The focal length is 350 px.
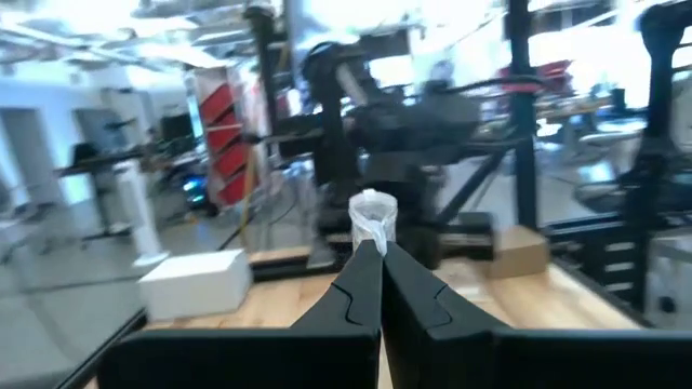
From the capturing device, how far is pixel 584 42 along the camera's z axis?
3303mm

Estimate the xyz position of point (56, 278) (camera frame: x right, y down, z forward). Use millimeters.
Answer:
(-2557, 707, 3031)

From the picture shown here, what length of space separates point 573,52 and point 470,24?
1.32 meters

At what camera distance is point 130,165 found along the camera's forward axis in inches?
117.52

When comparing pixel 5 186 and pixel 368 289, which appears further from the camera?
pixel 5 186

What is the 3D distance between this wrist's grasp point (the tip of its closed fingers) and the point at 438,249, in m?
0.23

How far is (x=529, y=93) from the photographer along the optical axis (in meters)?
0.62

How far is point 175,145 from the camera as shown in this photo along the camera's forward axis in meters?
3.87

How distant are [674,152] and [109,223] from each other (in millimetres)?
4345

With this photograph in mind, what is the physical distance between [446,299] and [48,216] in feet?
16.80

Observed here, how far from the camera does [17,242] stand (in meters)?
3.67

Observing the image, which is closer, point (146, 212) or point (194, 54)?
point (146, 212)

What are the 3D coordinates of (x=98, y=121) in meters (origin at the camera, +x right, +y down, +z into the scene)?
(-2.485, -0.757, 3.447)

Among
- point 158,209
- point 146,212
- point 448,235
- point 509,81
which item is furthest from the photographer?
point 158,209

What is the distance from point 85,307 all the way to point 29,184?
2.54 m

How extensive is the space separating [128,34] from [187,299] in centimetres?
455.1

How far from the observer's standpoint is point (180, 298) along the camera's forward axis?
0.60 m

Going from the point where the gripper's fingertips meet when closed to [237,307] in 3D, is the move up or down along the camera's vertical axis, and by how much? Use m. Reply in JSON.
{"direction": "down", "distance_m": 0.174}

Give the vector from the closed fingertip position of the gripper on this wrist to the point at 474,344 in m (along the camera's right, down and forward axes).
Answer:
(0.006, 0.000, -0.065)

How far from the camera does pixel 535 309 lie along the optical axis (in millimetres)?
494

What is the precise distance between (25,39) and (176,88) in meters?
1.58

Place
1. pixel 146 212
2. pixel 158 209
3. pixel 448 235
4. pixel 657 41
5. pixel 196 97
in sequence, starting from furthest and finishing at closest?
1. pixel 158 209
2. pixel 196 97
3. pixel 146 212
4. pixel 657 41
5. pixel 448 235

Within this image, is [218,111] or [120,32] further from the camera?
[120,32]

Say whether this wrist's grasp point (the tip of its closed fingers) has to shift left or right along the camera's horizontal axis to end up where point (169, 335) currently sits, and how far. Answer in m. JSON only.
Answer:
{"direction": "left", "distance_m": 0.028}

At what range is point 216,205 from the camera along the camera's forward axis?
11.803 feet

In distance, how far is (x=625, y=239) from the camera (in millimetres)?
681

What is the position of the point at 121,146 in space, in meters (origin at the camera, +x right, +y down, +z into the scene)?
(-2.331, -0.526, 3.564)
